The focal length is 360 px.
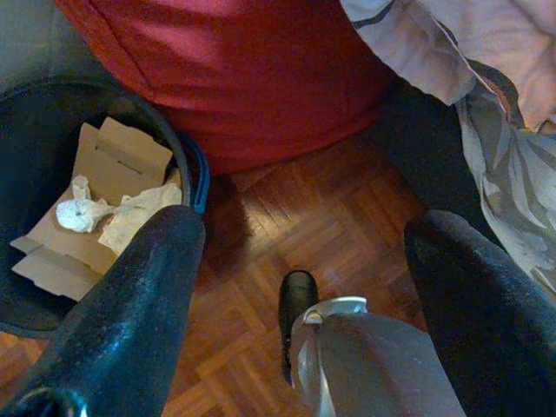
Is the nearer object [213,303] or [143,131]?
[143,131]

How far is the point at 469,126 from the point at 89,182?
486 millimetres

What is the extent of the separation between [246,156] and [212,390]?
1.326ft

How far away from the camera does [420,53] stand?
30.9 centimetres

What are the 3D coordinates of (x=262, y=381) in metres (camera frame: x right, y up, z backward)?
(-0.027, -0.303, -0.598)

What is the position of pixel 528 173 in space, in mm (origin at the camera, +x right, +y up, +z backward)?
(241, 32, -331)

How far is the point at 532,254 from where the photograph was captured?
1.321ft

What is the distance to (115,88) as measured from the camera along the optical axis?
397mm

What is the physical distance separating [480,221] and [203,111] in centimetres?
38.1

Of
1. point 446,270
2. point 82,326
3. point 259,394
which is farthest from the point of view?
point 259,394

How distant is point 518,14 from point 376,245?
44.1 cm

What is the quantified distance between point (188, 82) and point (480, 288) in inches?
13.70

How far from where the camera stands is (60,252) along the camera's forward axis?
46.5 centimetres

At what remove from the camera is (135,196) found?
18.70 inches

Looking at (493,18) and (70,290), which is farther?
(70,290)

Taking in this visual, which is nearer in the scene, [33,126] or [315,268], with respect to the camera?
[33,126]

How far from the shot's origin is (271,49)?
1.144 feet

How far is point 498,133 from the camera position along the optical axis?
34.3 cm

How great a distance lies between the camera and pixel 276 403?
593 millimetres

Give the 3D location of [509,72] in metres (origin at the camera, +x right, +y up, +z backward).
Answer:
(0.171, 0.099, -0.255)

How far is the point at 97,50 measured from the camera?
316mm

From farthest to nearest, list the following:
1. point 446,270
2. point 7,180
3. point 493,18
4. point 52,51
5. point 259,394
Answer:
point 259,394
point 7,180
point 52,51
point 493,18
point 446,270

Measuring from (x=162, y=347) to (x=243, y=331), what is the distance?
57.6 cm
